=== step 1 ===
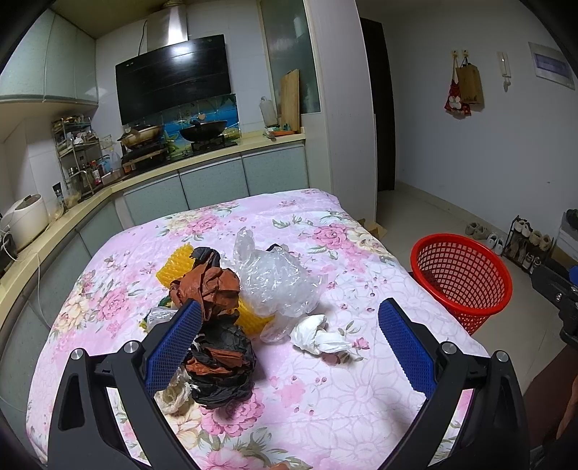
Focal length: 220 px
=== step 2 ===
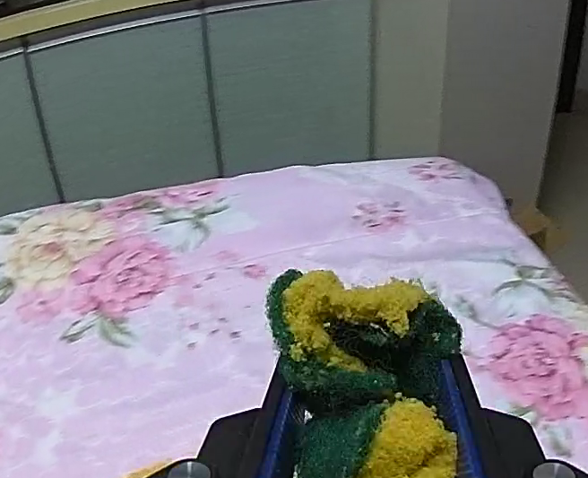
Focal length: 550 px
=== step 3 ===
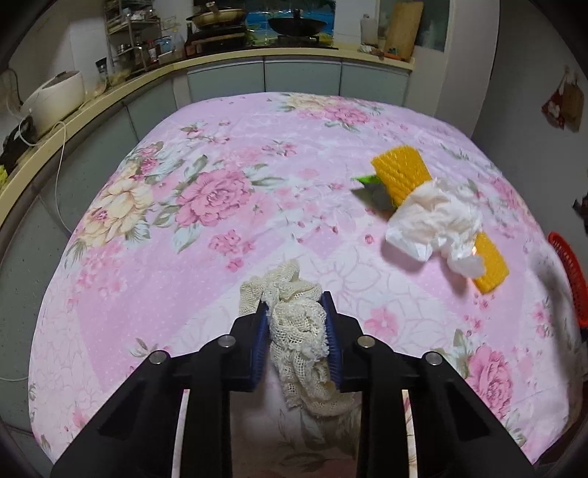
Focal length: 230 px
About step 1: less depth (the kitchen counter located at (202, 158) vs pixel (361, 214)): the kitchen counter located at (202, 158)
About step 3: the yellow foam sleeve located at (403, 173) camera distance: 160 millimetres
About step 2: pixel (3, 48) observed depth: 911 millimetres
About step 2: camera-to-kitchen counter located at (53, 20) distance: 923 millimetres
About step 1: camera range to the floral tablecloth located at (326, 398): 157 millimetres
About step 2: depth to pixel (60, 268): 399 millimetres
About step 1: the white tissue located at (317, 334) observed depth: 197 millimetres
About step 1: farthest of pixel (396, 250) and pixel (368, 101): pixel (396, 250)
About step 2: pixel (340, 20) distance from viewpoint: 1127 millimetres
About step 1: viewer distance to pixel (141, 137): 1017 millimetres
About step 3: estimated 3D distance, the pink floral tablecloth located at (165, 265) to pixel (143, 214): 76 millimetres
